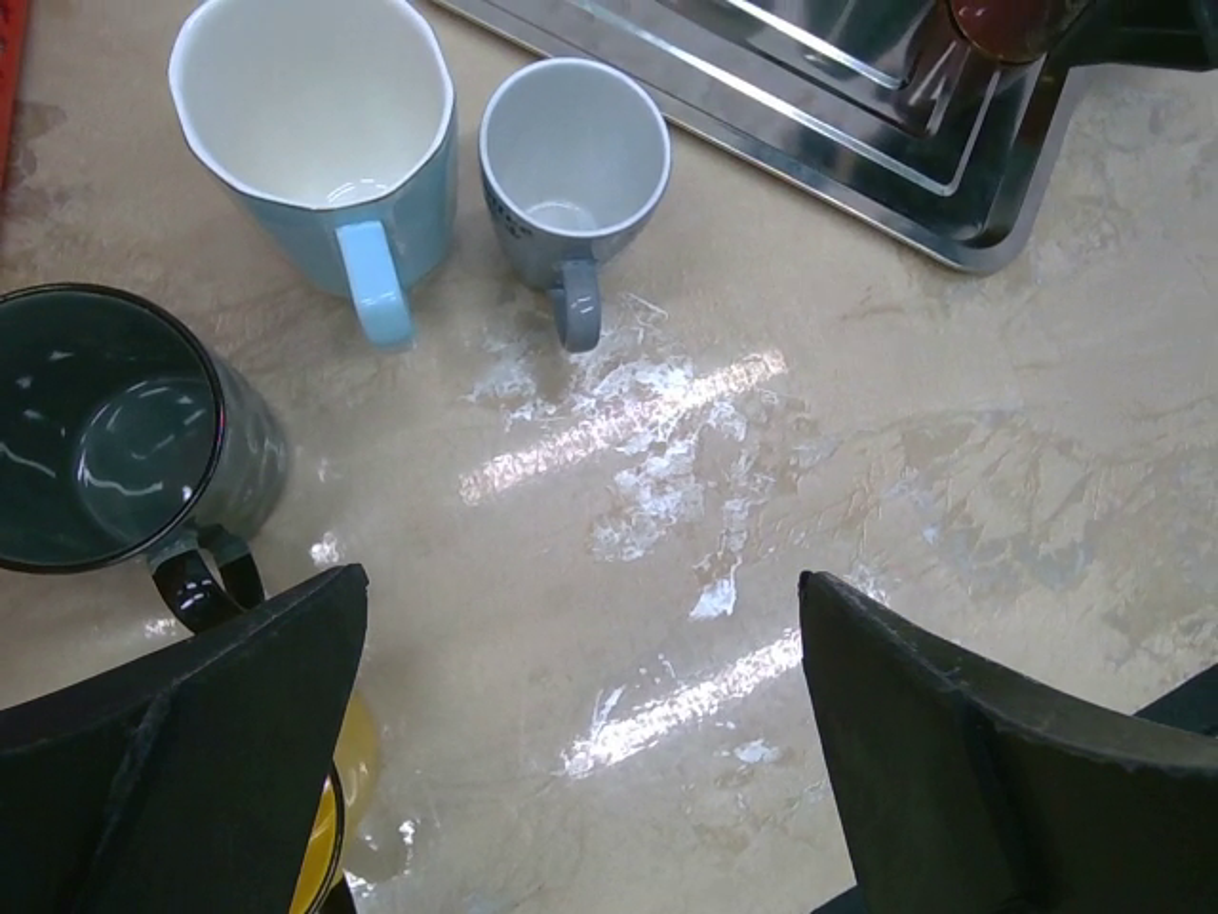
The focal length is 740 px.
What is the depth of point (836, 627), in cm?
12.2
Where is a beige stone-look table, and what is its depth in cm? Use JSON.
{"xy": [990, 476], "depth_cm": 36.5}
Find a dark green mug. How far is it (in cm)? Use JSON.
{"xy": [115, 429], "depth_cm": 29.2}
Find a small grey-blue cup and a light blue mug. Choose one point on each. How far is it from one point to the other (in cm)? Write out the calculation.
Small grey-blue cup: pixel (571, 164), depth ≈ 31.2 cm
Light blue mug: pixel (326, 145), depth ≈ 28.8 cm
Offset across the image ≈ 9.5 cm
Depth offset = 31.2 - 28.8 = 2.4 cm
Straight-line distance = √(offset across the image² + depth offset²) = √(9.5² + 2.4²) = 9.8 cm
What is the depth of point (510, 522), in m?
0.325
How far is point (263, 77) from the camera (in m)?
0.243
